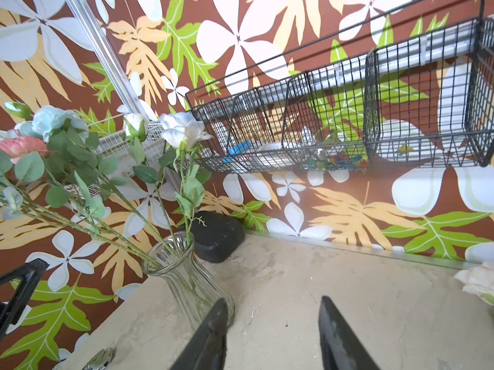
Prompt: If I drag the vase straight away from the pink rose at pixel (19, 146), which way does it move in the image, left or right?
Response: right

Prompt: With the camera turned upside down around its lens axis, which side of the pink rose at pixel (19, 146) would the vase be on, left or right?
Response: left

